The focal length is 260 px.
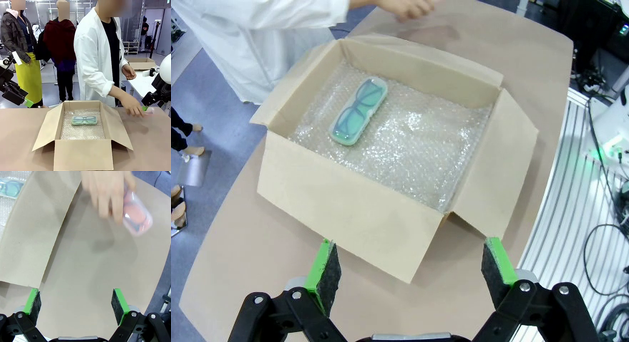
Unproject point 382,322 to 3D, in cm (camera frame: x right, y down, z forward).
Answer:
(-2.8, 25.2, 39.3)

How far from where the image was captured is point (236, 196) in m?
0.49

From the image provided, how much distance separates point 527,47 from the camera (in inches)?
23.28

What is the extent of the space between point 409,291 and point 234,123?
1.93m

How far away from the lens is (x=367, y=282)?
0.42 meters

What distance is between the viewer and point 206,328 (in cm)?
38.6

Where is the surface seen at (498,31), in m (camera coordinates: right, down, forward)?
(0.279, -0.408, 0.618)

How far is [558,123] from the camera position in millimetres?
505

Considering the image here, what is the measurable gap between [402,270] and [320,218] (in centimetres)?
15.9

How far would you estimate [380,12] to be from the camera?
675mm

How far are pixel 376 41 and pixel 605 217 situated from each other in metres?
0.74

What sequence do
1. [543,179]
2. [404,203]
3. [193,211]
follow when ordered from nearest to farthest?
[404,203] → [543,179] → [193,211]

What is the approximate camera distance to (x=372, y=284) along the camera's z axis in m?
0.42

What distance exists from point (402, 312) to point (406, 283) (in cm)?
5.3

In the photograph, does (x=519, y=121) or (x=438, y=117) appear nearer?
(x=519, y=121)

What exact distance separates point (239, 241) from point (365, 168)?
30.9cm

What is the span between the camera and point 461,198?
34.9cm

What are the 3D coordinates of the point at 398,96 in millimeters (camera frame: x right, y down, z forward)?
(-2, -168, 539)

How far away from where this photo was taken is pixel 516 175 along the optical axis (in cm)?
41.6

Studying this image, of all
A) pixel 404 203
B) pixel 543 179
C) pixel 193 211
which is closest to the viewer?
pixel 404 203

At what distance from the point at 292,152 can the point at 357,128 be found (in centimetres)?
13.9

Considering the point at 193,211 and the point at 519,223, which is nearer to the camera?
the point at 519,223

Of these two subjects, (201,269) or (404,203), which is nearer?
(404,203)
